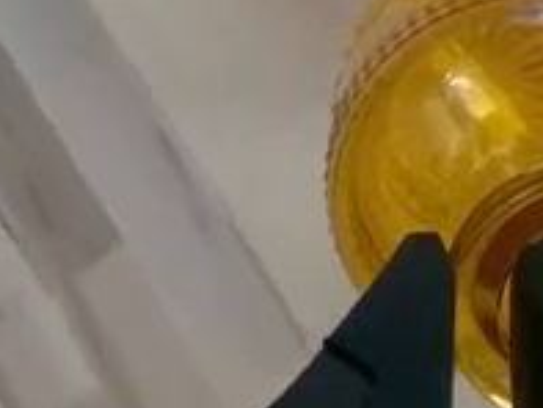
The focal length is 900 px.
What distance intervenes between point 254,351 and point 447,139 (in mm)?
319

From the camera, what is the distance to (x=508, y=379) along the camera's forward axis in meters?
0.09

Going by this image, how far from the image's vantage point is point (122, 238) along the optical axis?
440 mm

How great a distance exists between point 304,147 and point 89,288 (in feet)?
0.62

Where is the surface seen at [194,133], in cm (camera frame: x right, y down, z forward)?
(-2.3, -2.3, 29.0)

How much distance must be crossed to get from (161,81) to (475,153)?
0.603 ft

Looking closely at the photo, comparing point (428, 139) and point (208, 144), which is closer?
point (428, 139)

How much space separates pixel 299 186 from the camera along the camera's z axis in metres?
0.29

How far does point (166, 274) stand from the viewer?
17.21 inches

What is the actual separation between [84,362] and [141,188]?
8.4cm

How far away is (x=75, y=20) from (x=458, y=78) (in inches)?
13.86

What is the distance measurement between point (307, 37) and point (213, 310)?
0.18m

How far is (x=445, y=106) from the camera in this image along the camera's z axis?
12.4 centimetres

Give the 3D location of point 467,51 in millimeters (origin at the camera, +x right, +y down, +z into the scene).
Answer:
(28, -22, 125)

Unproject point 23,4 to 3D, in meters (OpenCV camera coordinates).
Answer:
(-0.120, -0.099, 0.450)

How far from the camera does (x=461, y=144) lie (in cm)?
12.3

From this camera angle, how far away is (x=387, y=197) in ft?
0.42

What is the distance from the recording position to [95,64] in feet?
1.46

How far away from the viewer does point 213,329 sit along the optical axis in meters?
0.43
